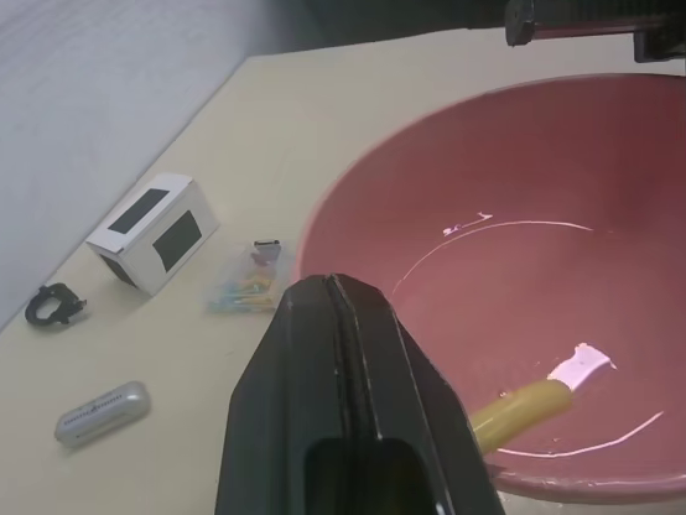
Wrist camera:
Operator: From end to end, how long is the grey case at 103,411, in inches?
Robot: about 3.2 in
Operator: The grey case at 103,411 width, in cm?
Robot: about 2.8 cm
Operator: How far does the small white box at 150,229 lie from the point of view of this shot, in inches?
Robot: about 18.5 in
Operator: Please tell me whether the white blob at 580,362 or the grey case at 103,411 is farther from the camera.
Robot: the grey case
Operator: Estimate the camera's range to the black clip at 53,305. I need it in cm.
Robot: about 53.6 cm
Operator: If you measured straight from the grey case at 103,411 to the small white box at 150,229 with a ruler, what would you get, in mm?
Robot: about 174 mm
